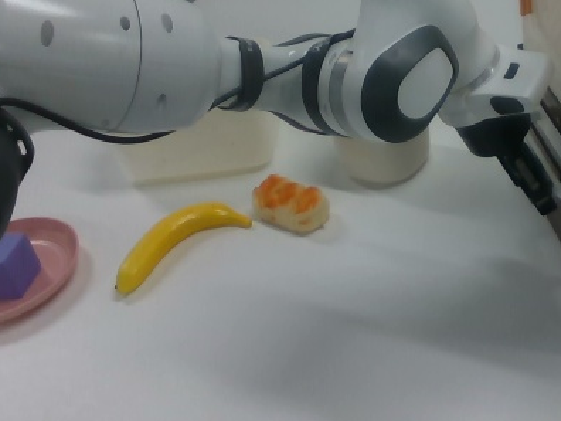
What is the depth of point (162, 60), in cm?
58.8
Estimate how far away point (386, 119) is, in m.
0.749
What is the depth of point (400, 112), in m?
0.748
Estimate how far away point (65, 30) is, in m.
0.552
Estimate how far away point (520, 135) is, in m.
0.880
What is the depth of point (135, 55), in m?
0.579
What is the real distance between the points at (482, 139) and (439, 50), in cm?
14.3
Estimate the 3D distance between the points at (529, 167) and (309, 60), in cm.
25.8
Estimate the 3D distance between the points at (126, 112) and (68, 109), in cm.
4.1
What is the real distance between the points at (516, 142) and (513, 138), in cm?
0.6
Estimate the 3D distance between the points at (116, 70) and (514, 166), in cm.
45.0
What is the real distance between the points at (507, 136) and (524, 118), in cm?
2.9
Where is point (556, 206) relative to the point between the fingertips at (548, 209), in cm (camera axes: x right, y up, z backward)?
0.7, 0.4, 0.8
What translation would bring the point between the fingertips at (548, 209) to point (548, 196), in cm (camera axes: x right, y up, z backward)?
-0.5, 1.7, 2.7
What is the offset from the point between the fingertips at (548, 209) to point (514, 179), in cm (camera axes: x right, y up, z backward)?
-4.7, 3.7, 5.5
